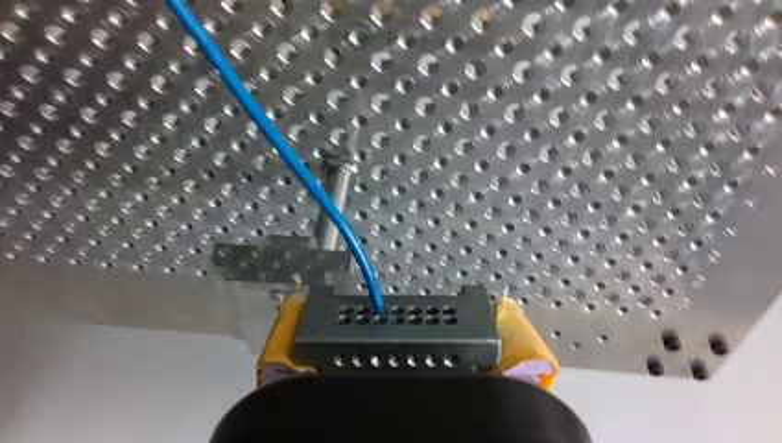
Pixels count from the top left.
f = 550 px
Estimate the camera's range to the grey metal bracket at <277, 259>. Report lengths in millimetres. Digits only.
334
